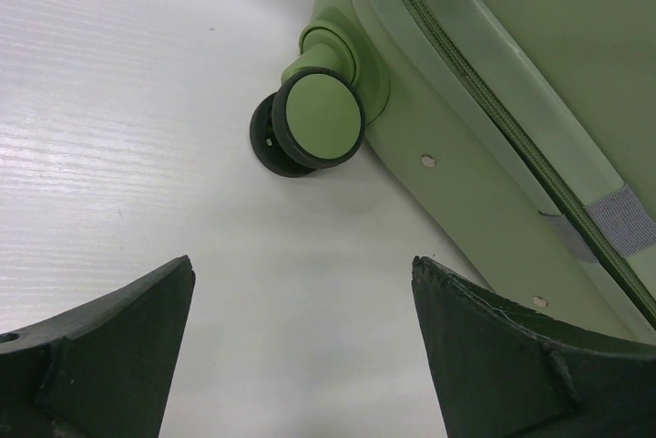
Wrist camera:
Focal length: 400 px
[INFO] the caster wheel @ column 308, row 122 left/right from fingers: 0.3 cm right
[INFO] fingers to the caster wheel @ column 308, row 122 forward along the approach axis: 8.8 cm
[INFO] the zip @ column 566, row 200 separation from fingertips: 12.6 cm
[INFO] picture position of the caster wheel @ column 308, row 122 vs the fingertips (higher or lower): higher
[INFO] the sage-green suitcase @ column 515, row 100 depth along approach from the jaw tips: 5.8 cm
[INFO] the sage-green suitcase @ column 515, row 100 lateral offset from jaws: 8.8 cm right
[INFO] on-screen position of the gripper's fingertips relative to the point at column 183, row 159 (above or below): below
